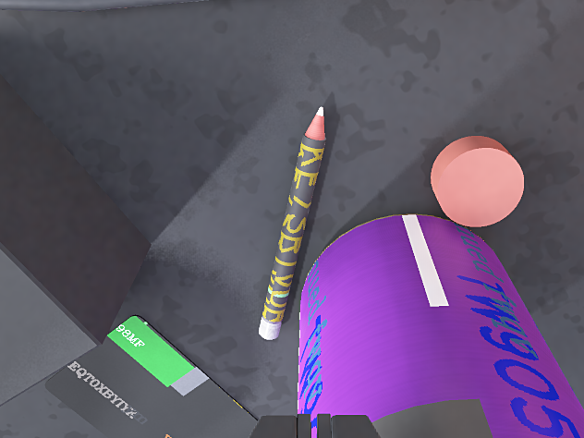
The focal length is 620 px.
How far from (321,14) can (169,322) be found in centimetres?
12.3

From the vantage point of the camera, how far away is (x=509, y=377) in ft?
0.434

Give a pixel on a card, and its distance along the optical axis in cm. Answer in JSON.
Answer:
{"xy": [148, 391], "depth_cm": 24.4}

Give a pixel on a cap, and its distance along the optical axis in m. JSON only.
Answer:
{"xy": [477, 181], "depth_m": 0.190}

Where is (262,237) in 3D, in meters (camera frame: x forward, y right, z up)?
(0.215, -0.010, -0.007)

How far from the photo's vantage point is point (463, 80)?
0.189m

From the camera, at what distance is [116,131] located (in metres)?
0.199

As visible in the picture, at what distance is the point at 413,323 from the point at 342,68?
0.082m

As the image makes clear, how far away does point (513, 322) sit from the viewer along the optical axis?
0.156 metres

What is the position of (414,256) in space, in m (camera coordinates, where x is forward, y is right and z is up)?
(0.179, 0.036, -0.011)

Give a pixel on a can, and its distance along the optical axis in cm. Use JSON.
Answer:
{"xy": [428, 339], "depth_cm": 14.3}

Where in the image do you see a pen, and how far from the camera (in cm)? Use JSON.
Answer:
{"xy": [293, 226], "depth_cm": 20.4}

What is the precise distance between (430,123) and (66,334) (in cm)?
12.4

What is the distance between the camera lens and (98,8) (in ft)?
0.589

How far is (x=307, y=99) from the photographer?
0.633 ft

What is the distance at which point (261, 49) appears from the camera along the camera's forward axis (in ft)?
0.613

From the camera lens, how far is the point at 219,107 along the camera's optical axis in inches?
7.67
